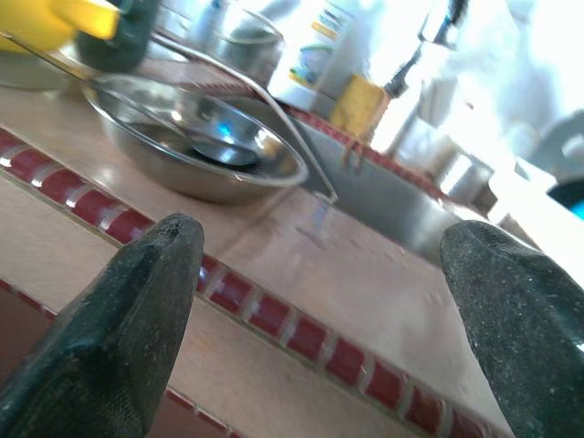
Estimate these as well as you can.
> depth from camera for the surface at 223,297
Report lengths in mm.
169 millimetres
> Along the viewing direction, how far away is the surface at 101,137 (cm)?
23.5 centimetres
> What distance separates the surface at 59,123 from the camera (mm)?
227 millimetres
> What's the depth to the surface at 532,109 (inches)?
24.5 inches
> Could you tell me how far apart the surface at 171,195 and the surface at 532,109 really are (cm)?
64.9 centimetres
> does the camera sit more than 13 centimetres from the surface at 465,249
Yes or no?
No
